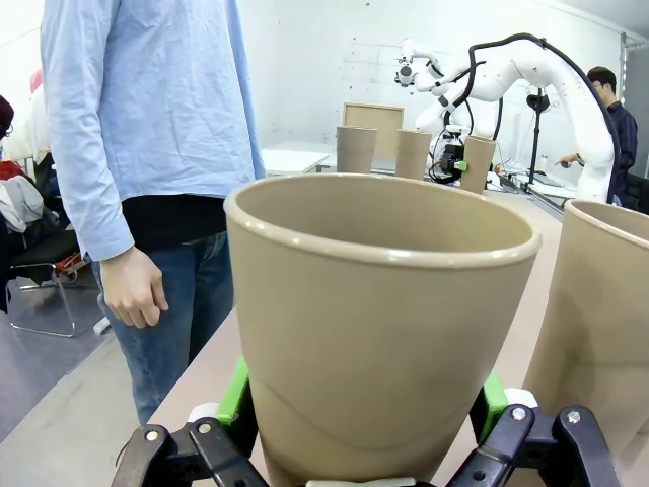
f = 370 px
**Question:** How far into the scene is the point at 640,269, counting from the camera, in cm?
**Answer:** 9.5

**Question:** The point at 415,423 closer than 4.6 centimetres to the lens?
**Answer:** no

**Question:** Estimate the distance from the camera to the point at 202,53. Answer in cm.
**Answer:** 49.4

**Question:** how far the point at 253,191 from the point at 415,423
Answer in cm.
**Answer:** 7.2

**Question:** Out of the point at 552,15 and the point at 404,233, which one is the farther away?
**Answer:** point at 552,15

